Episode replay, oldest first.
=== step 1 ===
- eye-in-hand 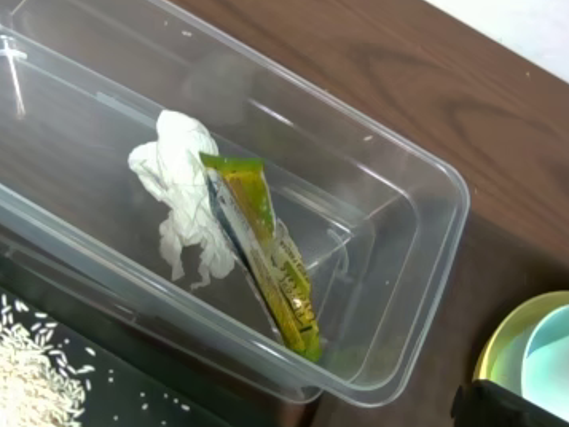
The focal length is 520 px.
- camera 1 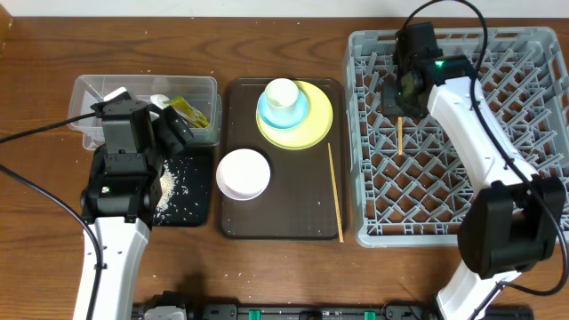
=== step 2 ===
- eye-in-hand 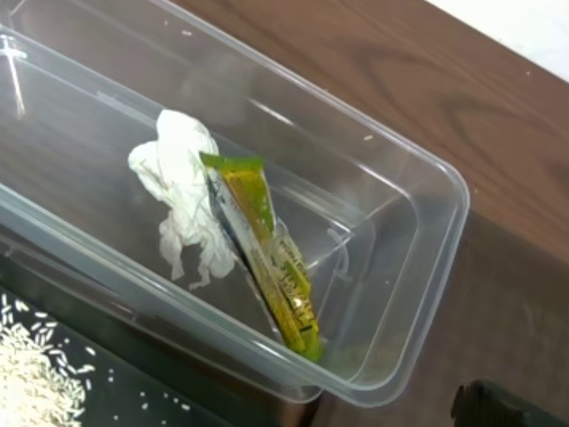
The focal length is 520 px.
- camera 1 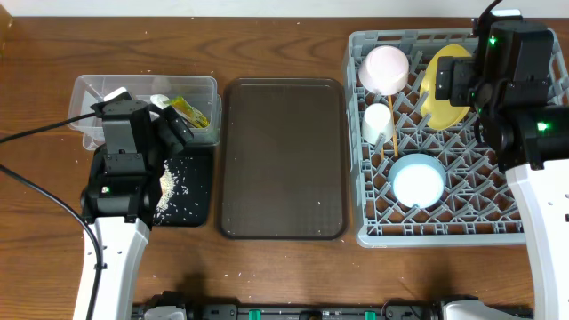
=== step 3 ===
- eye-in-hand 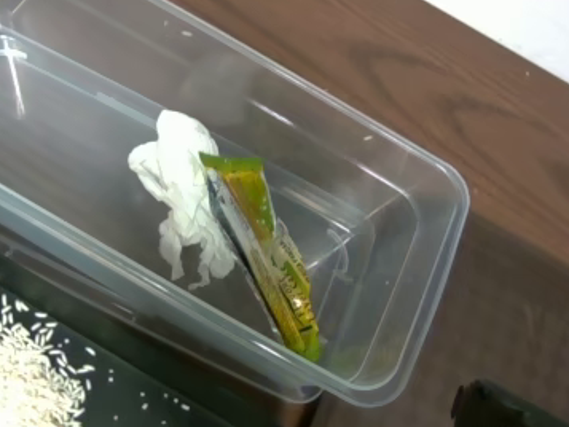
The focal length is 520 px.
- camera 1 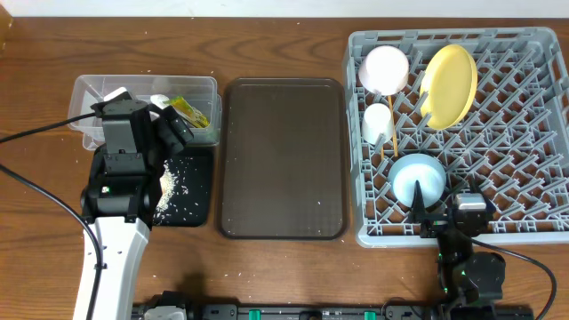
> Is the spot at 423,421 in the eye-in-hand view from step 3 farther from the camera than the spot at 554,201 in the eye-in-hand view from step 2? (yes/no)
no
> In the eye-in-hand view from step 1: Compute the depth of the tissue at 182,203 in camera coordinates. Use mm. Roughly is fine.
298
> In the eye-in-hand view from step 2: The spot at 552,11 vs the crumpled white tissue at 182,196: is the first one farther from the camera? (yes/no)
yes
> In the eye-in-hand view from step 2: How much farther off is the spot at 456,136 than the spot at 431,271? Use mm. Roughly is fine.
181
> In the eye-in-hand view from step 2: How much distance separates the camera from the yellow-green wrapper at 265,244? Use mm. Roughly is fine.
302
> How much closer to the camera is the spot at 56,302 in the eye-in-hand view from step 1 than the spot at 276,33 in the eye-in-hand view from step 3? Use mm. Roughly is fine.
145
